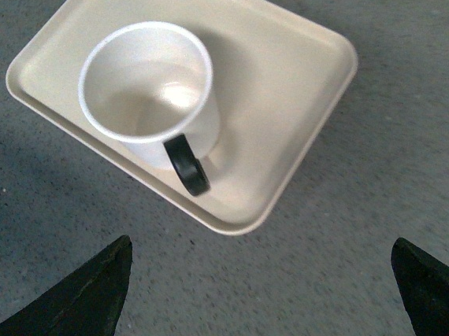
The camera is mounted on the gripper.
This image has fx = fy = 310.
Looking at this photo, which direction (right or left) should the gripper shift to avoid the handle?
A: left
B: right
B
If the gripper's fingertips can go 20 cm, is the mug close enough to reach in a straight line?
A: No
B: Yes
A
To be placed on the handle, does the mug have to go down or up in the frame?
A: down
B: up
A
